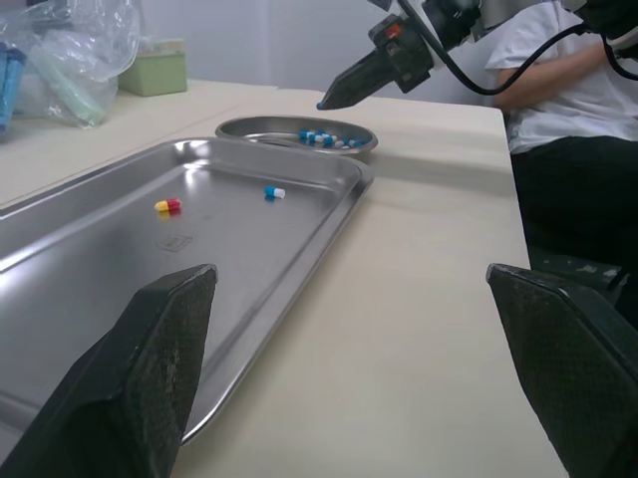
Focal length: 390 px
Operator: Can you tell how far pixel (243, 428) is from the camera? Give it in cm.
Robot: 15.0
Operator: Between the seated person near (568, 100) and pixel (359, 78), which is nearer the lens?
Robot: pixel (359, 78)
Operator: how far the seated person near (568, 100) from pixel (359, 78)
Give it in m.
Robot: 0.826
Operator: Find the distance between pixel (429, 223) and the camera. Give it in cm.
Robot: 30.2
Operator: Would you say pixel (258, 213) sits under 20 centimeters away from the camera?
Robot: No.
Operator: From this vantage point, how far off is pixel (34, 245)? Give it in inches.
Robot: 10.2
